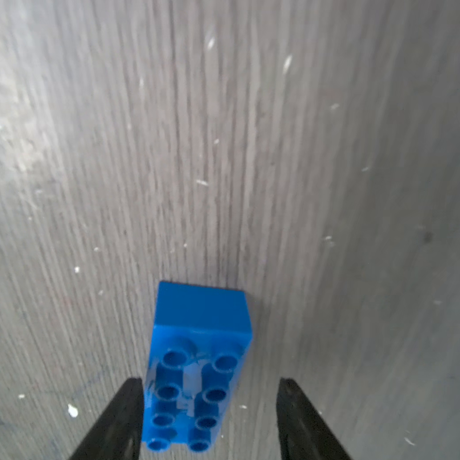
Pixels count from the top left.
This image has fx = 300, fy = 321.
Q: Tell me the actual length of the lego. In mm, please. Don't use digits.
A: sixty-one millimetres
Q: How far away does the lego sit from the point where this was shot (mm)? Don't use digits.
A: ninety-three millimetres
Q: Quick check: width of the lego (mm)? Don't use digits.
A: thirty millimetres
